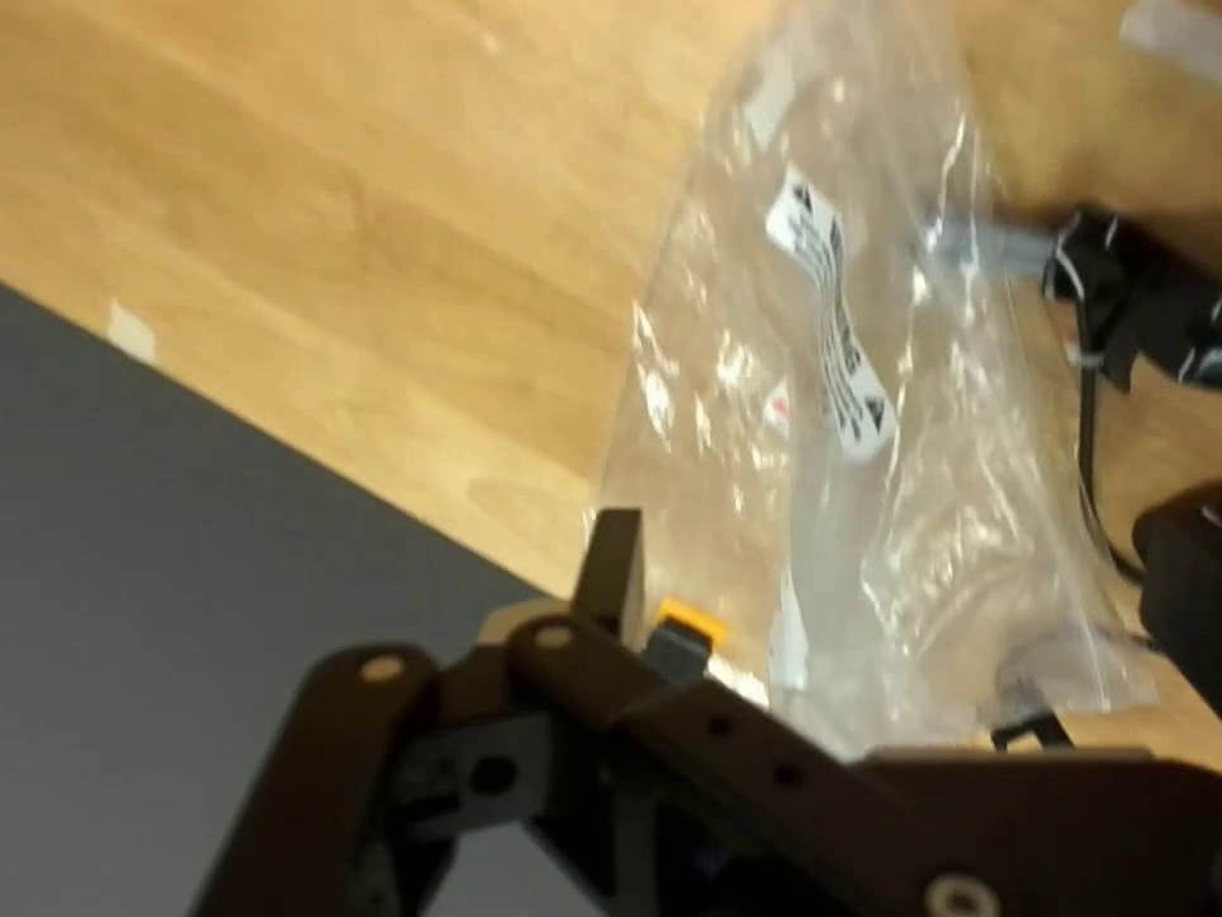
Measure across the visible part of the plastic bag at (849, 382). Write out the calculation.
Physical size ≈ 16.7 cm
Endpoints: (612, 444), (1051, 331)
Apparent size = √((1051 − 612)² + (444 − 331)²) = 453 px
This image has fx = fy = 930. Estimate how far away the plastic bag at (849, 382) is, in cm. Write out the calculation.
Distance from the camera = focal length × physical size ÷ apparent size = 930 × 16.7 ÷ 453 = 34.3 cm
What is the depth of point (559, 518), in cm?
40.0
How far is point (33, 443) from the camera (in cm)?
45.9
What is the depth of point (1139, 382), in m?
0.288
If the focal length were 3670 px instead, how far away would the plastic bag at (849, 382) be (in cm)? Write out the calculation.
Distance from the camera = focal length × physical size ÷ apparent size = 3670 × 16.7 ÷ 453 = 135.3 cm
